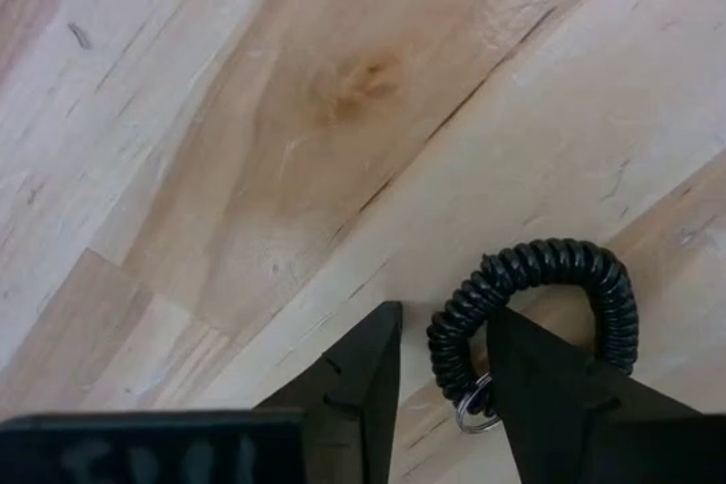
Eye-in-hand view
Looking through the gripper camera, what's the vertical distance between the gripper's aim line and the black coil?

Estimate: 0.8 inches up.

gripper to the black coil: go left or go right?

I'd say right.

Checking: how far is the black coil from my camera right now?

3.6 inches, roughly.

